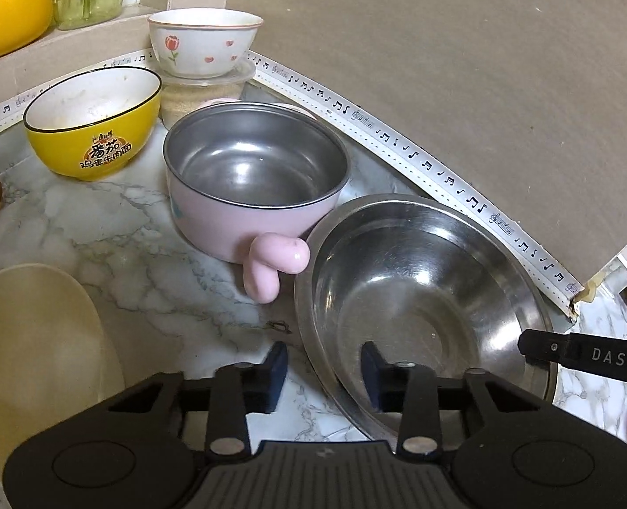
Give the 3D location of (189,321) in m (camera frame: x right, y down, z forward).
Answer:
(-0.079, 0.042, 0.196)

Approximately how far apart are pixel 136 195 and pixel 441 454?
27.9 centimetres

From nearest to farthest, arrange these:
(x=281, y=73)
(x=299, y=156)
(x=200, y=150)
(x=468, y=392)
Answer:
(x=468, y=392)
(x=200, y=150)
(x=299, y=156)
(x=281, y=73)

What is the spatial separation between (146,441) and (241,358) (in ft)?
0.448

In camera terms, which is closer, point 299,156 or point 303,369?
point 303,369

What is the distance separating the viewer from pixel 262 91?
325 mm

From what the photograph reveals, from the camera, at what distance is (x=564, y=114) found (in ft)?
0.538

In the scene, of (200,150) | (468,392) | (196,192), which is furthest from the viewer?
(200,150)

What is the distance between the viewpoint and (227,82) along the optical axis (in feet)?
0.903

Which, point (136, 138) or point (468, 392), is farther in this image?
point (136, 138)

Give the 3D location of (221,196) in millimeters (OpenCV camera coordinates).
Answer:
(-68, -43, 237)

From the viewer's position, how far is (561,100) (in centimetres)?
16.1

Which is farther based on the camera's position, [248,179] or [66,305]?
[248,179]

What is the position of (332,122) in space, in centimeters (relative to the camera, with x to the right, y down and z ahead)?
(1.7, -12.2, 28.9)

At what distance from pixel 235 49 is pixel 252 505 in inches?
12.37

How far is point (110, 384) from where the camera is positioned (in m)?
0.119

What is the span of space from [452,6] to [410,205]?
163 mm

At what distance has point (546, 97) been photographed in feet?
0.552

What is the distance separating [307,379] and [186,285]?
0.102 metres

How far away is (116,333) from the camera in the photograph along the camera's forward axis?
17.6 cm

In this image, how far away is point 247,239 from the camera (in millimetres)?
185

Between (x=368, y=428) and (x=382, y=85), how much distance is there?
0.849 feet

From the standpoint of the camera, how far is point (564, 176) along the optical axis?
0.608ft
